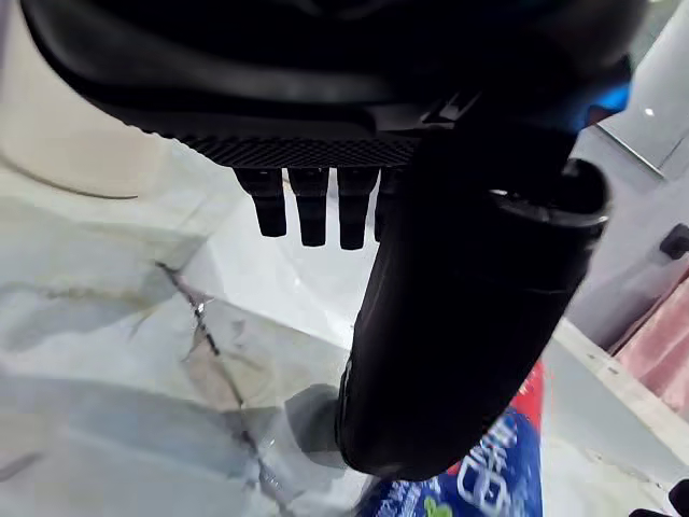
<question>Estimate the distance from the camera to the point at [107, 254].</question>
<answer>Approx. 14.4 cm.</answer>
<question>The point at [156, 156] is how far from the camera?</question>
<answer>Approx. 18.8 cm.</answer>
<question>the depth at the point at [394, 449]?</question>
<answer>Approx. 6.7 cm.</answer>
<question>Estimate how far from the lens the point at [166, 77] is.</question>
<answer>Approx. 4.3 cm.</answer>
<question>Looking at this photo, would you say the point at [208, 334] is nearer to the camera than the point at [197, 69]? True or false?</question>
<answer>False.</answer>
